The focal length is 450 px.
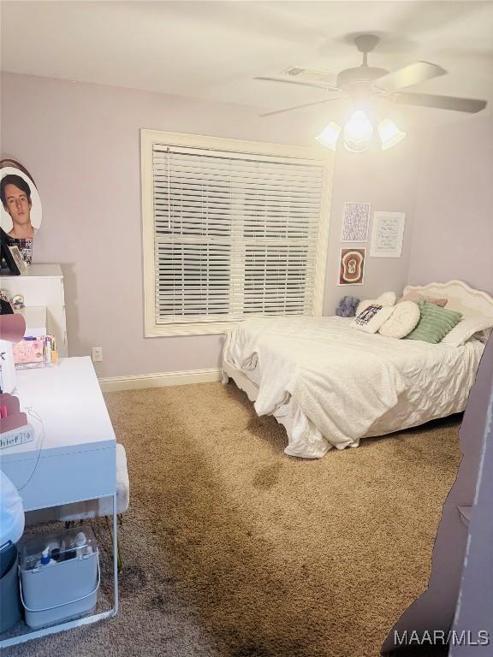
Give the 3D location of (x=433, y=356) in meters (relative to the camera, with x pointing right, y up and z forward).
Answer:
(1.29, -0.19, 3.08)

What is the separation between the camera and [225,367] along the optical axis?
392 cm

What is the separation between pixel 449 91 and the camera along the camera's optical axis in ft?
10.4

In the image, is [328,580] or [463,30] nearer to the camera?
[328,580]

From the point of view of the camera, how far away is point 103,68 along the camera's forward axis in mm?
2906

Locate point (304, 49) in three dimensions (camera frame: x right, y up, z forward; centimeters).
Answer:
(33, 157, 251)

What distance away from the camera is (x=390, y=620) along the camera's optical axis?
165 cm

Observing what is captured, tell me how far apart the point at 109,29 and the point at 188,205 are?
1.51 metres

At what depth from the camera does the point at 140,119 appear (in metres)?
3.41

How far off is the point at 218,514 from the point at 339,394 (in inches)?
41.0

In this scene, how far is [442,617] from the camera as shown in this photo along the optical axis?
4.56 ft

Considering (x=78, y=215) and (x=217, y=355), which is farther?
(x=217, y=355)

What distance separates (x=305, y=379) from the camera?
2.70 meters

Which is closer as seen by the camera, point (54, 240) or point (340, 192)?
point (54, 240)

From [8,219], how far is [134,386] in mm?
1602

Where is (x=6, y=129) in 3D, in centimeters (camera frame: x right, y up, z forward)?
(-166, 137, 308)

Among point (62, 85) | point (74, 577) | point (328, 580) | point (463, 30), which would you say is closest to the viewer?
point (74, 577)

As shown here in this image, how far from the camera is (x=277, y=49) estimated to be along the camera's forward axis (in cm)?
252

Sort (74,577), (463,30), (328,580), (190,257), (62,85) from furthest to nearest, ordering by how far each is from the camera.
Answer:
(190,257) > (62,85) > (463,30) > (328,580) > (74,577)

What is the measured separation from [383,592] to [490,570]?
1.23 metres

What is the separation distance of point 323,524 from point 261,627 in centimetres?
67

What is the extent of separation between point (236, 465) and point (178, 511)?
532mm

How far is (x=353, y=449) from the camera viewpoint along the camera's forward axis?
291 centimetres
